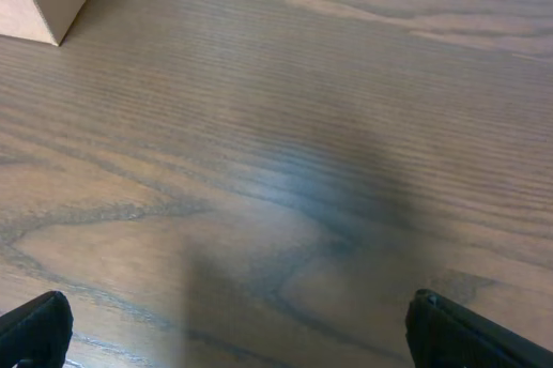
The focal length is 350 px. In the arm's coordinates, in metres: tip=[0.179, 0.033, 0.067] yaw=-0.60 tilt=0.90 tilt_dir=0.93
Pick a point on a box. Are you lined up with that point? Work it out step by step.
Box: at (26, 19)
Where the gripper would land if it went straight down: (227, 338)
Gap right in the image ≈ -0.134 m
Gap up in the image ≈ 0.186 m
Image right, in the arm's axes = (cos(yaw), sin(yaw)) = (cos(-0.60), sin(-0.60)) = (0.825, -0.565)
Image up, in the arm's axes = (-sin(yaw), cos(yaw)) = (0.565, 0.825)
Move = gap right × image right + gap up × image up = -0.134 × (0.825, -0.565) + 0.186 × (0.565, 0.825) = (-0.005, 0.229) m
New position = tip + move = (0.179, 0.033) + (-0.005, 0.229) = (0.174, 0.262) m
Length of the move = √((-0.005)² + 0.229²) = 0.229 m
Lined up (within 0.02 m)? 0.229 ≥ 0.02, so no
